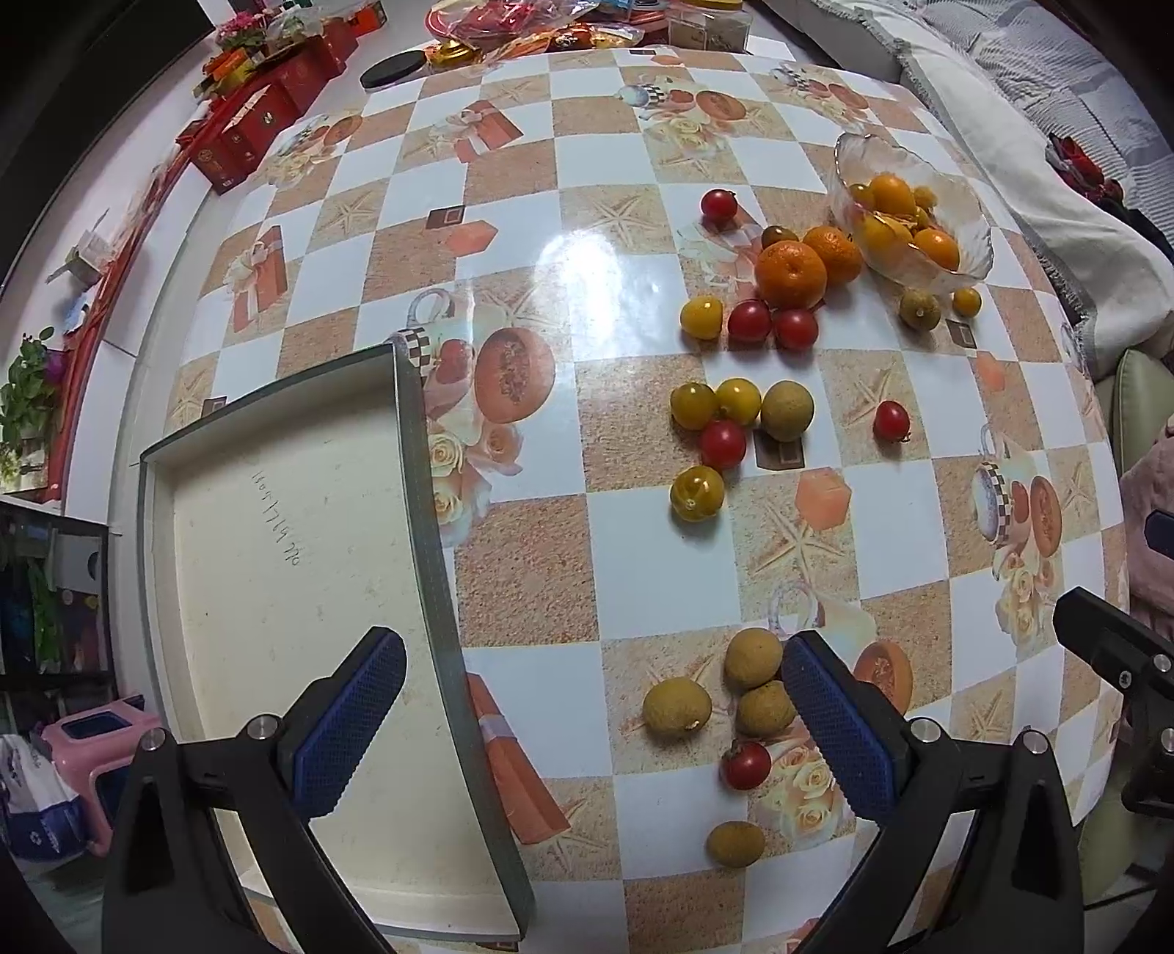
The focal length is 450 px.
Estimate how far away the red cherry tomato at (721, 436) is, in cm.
19.3
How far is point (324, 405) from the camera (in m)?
0.212
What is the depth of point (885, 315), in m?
0.213
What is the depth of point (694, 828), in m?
0.173
